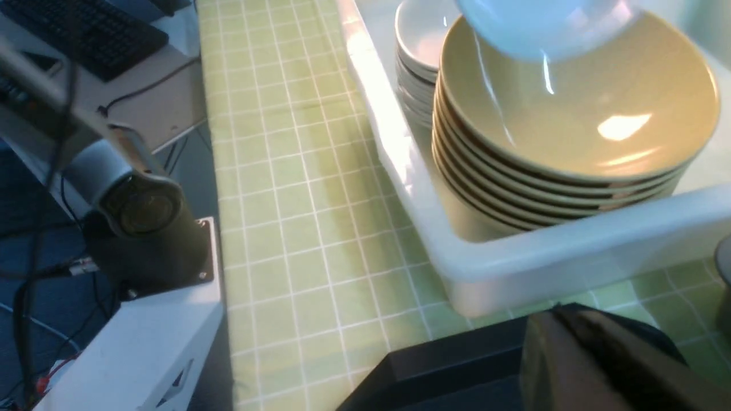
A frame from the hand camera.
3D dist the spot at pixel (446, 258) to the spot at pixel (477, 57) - 7.5 inches
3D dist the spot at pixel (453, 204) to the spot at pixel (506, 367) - 6.0 inches
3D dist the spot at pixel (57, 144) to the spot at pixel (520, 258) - 13.7 inches
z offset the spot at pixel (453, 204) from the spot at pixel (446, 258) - 5.6 inches
